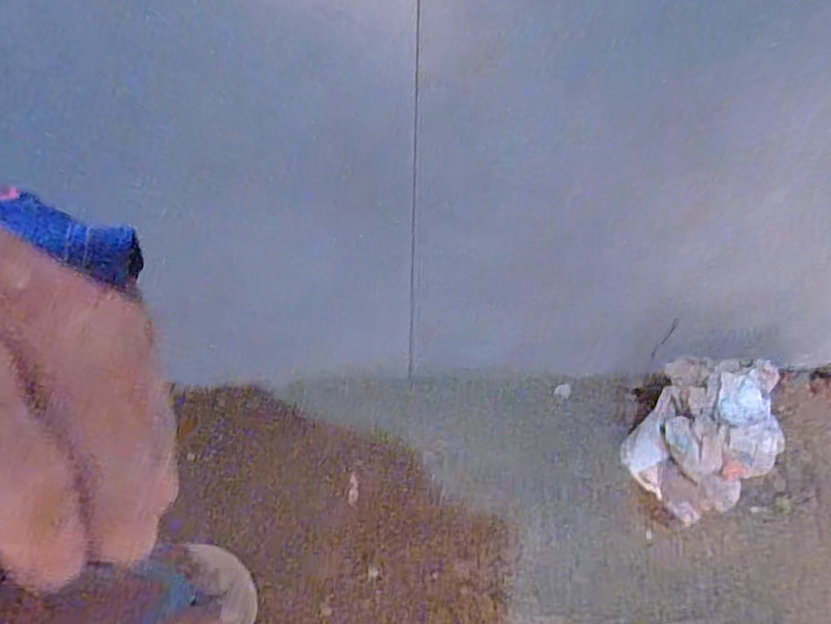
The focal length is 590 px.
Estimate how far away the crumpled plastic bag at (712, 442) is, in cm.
57.6
